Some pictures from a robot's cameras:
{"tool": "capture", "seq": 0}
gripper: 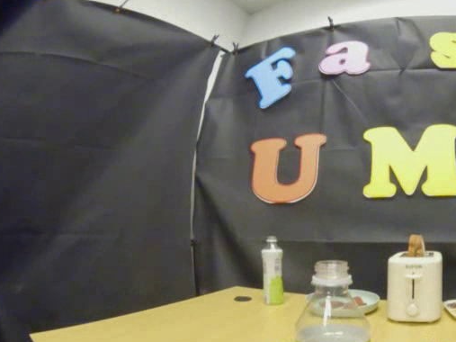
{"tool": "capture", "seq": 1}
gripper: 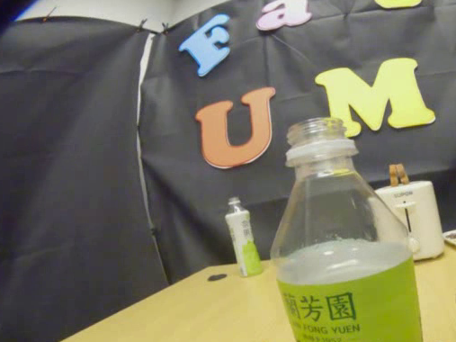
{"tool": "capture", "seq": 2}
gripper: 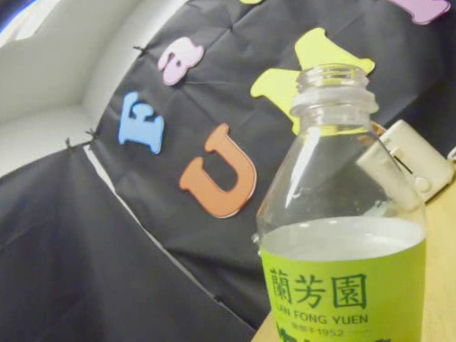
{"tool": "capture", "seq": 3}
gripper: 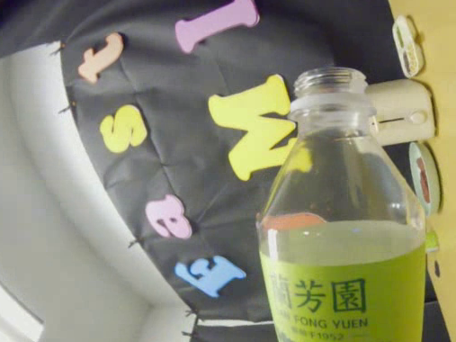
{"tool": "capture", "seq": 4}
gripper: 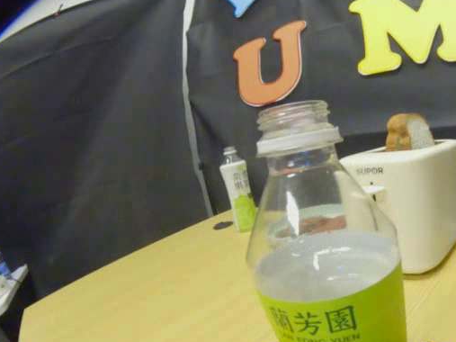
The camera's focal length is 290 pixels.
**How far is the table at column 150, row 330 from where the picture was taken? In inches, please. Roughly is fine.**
13 inches.

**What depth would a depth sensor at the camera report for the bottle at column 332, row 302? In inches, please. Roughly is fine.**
3 inches.

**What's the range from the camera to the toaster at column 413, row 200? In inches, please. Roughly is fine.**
10 inches.

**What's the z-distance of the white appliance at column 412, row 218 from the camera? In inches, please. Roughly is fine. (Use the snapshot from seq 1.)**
17 inches.

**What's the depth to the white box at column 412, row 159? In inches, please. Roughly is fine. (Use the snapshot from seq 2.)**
17 inches.

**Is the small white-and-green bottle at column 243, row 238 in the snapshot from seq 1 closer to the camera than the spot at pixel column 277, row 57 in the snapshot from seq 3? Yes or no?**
Yes.

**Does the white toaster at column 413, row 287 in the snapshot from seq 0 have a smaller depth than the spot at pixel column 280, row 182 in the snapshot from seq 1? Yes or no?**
Yes.

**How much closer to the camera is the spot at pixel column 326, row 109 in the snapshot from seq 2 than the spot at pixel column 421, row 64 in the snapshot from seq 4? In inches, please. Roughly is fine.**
15 inches.

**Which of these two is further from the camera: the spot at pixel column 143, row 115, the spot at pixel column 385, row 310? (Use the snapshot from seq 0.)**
The spot at pixel column 143, row 115.

